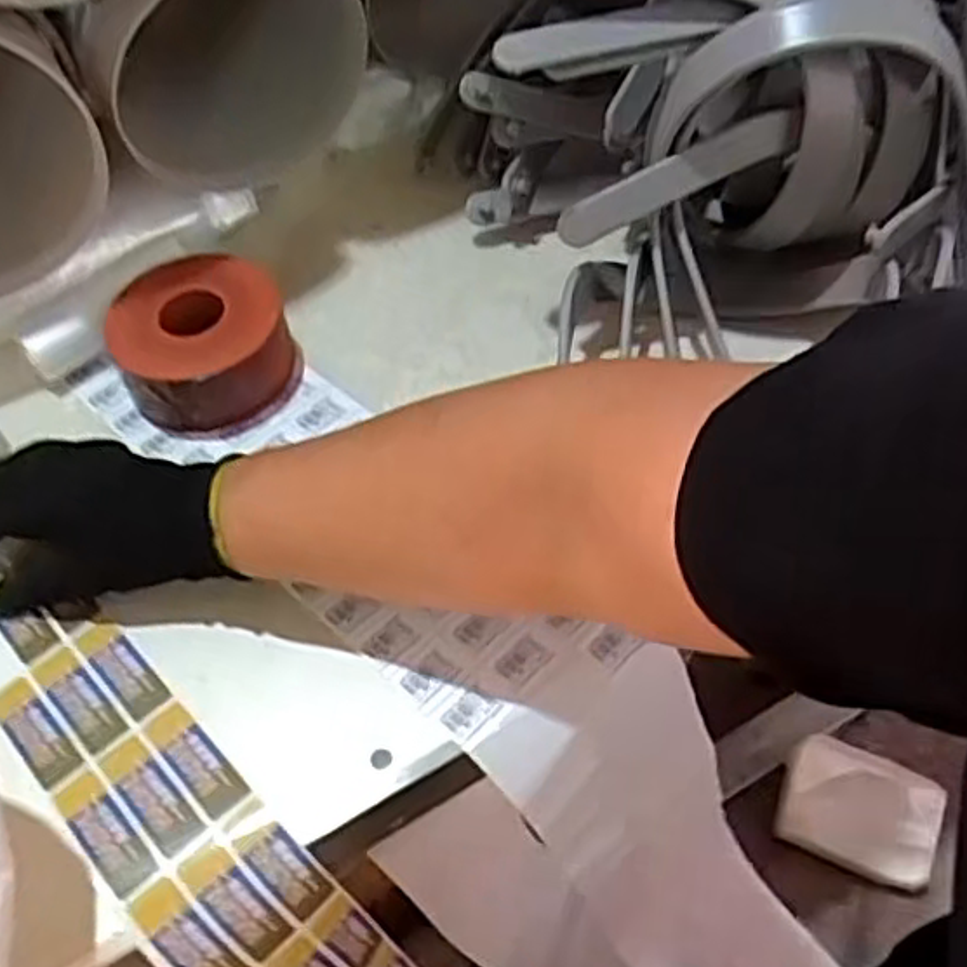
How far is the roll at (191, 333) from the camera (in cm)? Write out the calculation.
Edges: (105, 347), (300, 347)
True size ≈ 11.4 cm
Size in pixels = 300 - 105 = 195 px
Focal length ≈ 1020 px
Depth = focal length × true size / size in pixels = 1020 × 11.4 / 195 = 59.6 cm
